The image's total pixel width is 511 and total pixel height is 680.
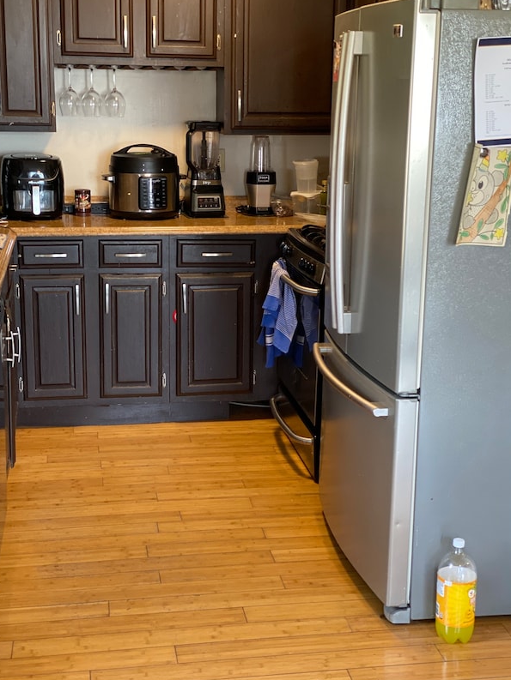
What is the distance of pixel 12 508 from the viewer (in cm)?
349

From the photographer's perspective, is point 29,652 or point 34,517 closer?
point 29,652

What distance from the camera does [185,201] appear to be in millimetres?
4592

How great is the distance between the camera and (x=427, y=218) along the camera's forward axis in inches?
96.0

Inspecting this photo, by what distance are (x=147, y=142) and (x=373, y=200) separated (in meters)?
2.30

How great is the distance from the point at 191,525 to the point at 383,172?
151 cm

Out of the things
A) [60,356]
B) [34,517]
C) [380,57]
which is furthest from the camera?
[60,356]

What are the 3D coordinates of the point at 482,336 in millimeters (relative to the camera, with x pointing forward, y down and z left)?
(2548, -9, -618)

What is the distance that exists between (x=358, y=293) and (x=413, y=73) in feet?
2.29

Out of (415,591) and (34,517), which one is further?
(34,517)

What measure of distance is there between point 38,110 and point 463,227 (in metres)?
2.48

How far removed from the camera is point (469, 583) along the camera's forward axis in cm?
261

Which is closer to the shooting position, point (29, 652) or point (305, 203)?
point (29, 652)

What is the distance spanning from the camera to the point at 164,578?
301cm

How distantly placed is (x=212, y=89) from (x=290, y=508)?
7.34ft

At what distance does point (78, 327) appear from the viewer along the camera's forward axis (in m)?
4.18

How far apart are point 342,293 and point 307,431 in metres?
1.13

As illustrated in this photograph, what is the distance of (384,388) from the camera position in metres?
2.64

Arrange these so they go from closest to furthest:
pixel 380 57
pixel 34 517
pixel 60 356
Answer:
1. pixel 380 57
2. pixel 34 517
3. pixel 60 356

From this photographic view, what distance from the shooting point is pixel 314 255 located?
3631mm

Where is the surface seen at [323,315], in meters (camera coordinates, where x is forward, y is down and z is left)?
(3.58, -0.09, -0.26)

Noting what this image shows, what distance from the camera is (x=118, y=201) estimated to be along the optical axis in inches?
171

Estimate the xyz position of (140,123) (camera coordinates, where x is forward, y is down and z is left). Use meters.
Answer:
(4.66, -1.09, 0.57)
